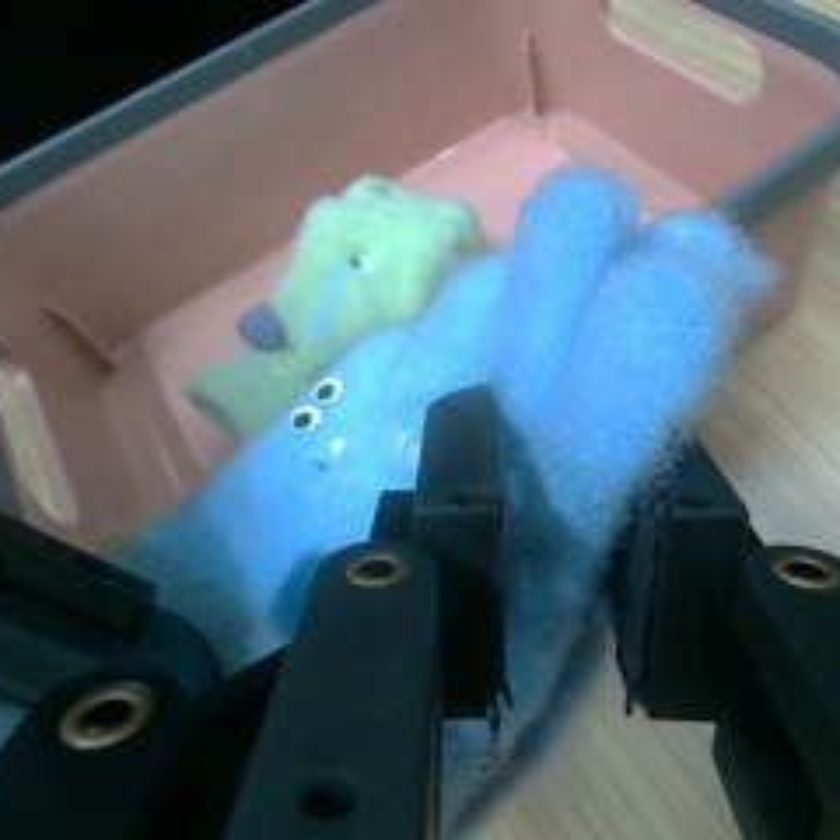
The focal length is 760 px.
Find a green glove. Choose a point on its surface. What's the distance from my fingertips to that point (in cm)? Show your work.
Where the fingertips would meet: pixel (531, 463), depth ≈ 11.2 cm
Green glove: pixel (344, 299), depth ≈ 26.2 cm
Ahead = object depth - fingertip depth = 26.2 - 11.2 = 15.0 cm
Right of the fingertips ≈ -5.2 cm
Down from the fingertips ≈ -4.8 cm
Straight-line distance = √(ahead² + right² + down²) = √(15.0² + (-5.2)² + (-4.8)²) = 16.6 cm
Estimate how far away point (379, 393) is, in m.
0.128
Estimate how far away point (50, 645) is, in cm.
8.9
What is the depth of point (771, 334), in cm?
27.3
